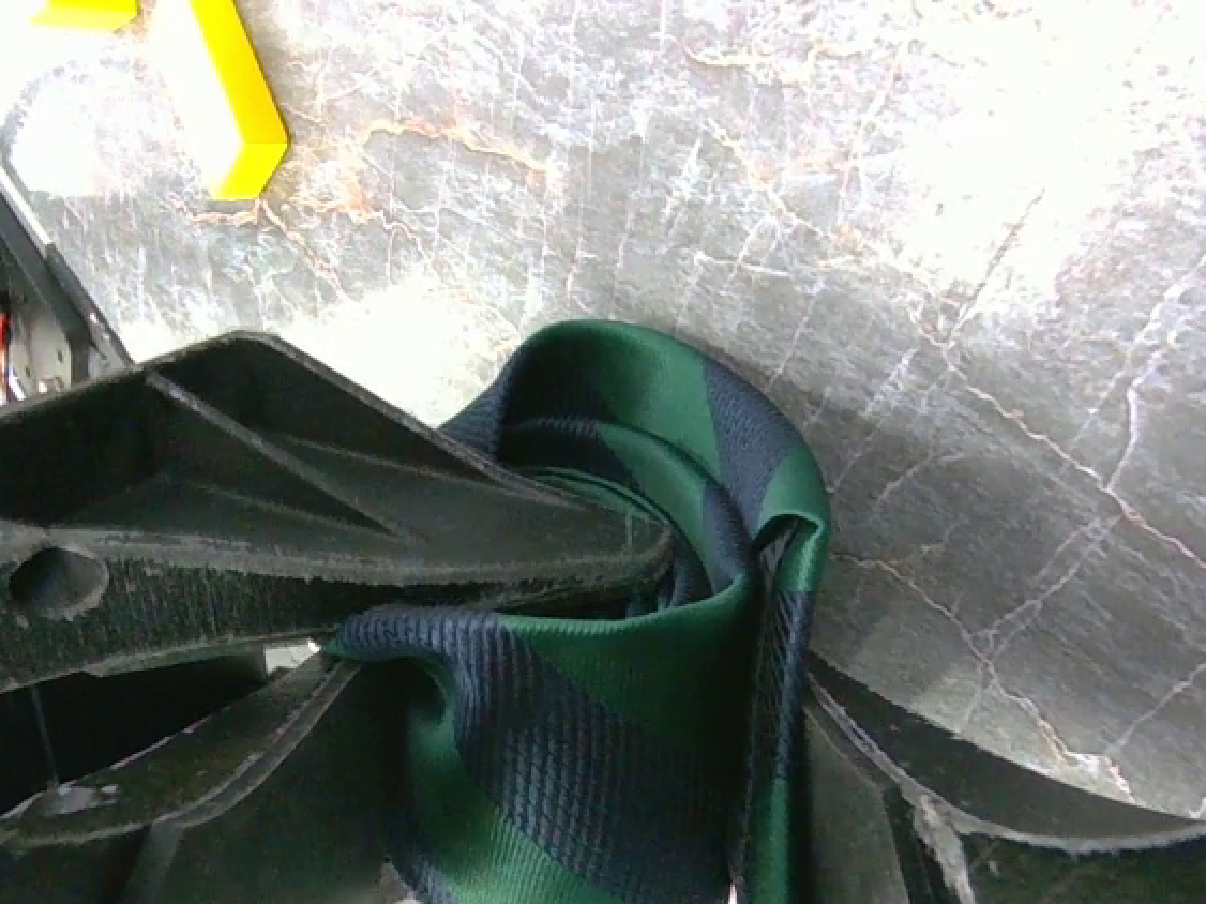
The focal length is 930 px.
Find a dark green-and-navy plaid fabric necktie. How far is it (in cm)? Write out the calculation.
Position in the image: (603, 765)
Opposite edges: (340, 632), (802, 659)
Size in the image = √((802 - 340)² + (659 - 632)²) = 463 px
Physical size ≈ 5.7 cm
Distance from the camera = focal length · physical size / size in the image = 930 · 5.7 / 463 = 11.4 cm
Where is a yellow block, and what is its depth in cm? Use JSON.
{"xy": [204, 54], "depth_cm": 22.5}
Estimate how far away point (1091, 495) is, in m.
0.116
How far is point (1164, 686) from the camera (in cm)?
11.6
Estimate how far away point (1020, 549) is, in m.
0.124
